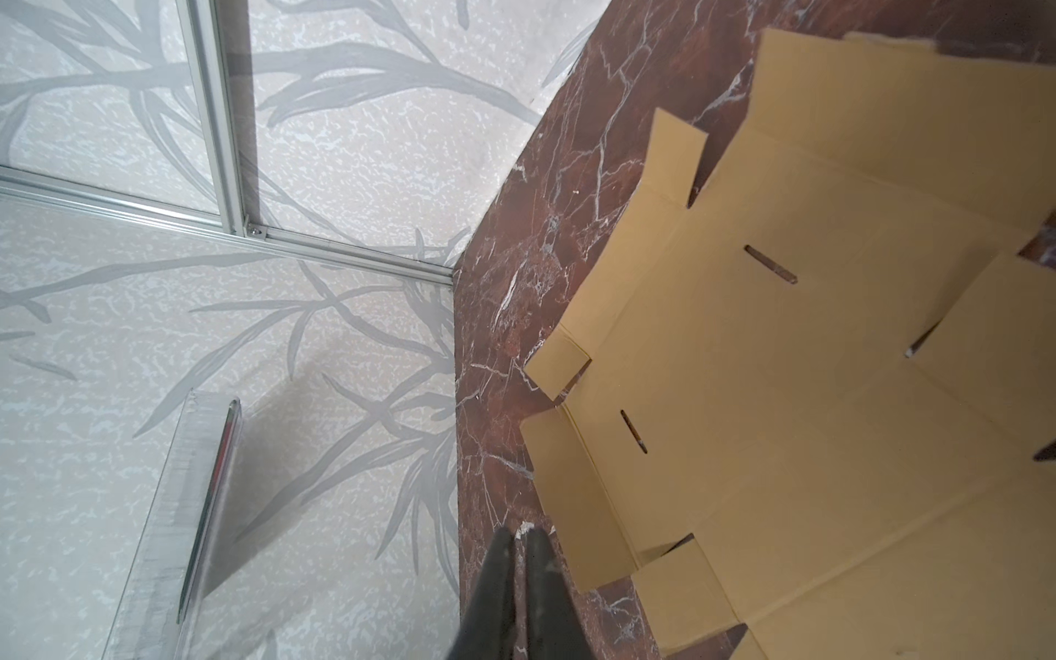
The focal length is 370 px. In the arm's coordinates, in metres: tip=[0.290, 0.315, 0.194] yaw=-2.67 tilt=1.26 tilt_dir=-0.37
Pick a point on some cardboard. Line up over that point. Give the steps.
Cardboard: pixel (837, 461)
Spot straight below the gripper: (867, 505)
Offset right in the image ≈ -0.007 m
Offset up in the image ≈ 0.018 m
Image right, in the arm's axes = (cos(yaw), sin(yaw)) = (cos(-2.67), sin(-2.67)) = (-0.891, -0.454)
Image up, in the arm's axes = (-sin(yaw), cos(yaw)) = (0.454, -0.891)
Move = offset right · image right + offset up · image up = -0.007 · (-0.891, -0.454) + 0.018 · (0.454, -0.891) = (0.014, -0.013) m
New position = tip + move = (0.290, 0.315) + (0.014, -0.013) = (0.304, 0.302) m
Length of the move = √(0.014² + (-0.013)²) = 0.019 m
Already lined up (within 0.02 m)? 0.019 < 0.02, so yes
